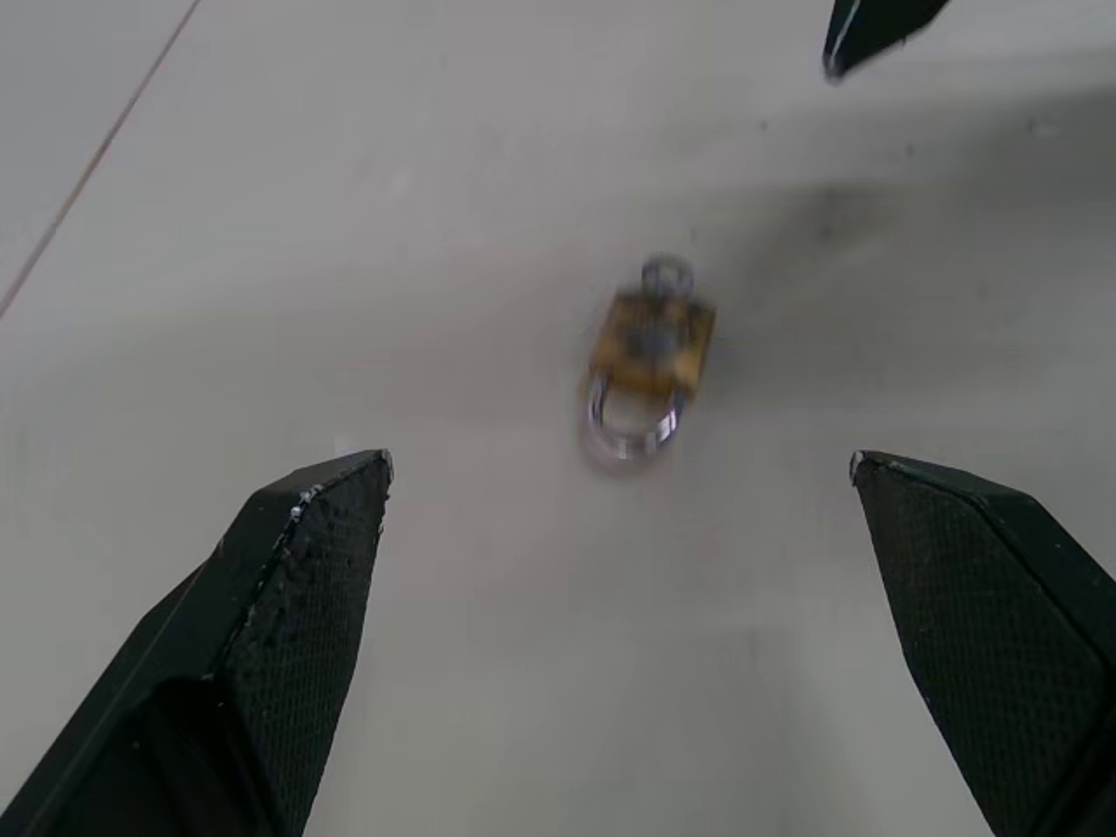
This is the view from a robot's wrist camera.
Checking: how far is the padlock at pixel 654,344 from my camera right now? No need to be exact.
14 cm
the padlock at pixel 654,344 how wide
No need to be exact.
2 cm
